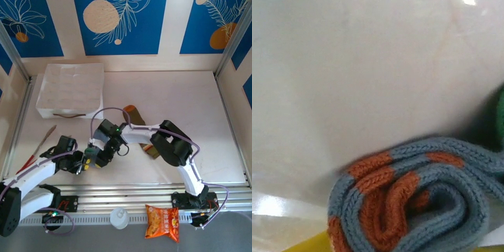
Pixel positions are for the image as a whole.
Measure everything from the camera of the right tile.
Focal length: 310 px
* **shift to point the gripper at the grey-blue sock at <418, 201>:** Right: 0.3 inches, then up: 0.9 inches.
